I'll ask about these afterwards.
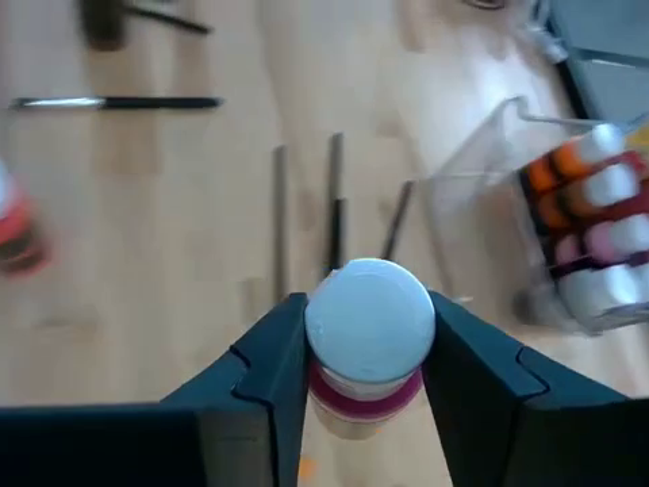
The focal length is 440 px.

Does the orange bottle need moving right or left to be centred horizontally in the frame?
Left
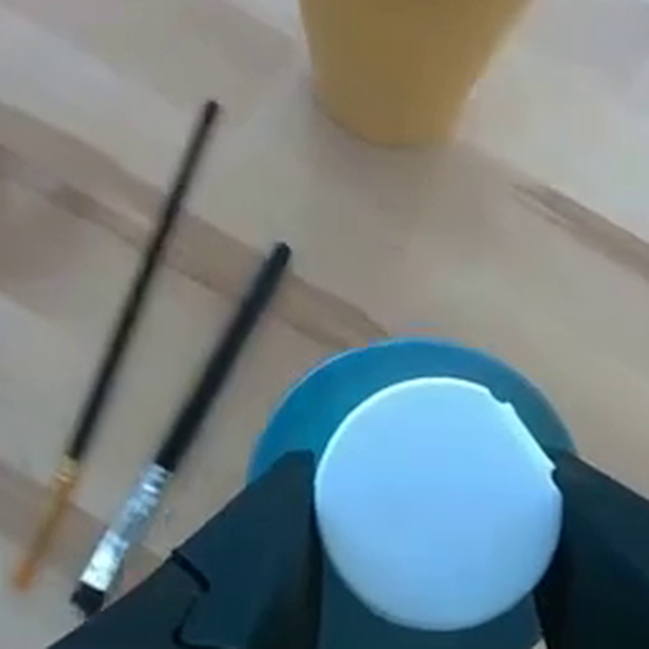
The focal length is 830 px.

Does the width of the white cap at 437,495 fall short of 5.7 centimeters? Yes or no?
Yes
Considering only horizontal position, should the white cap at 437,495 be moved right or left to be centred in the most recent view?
Left
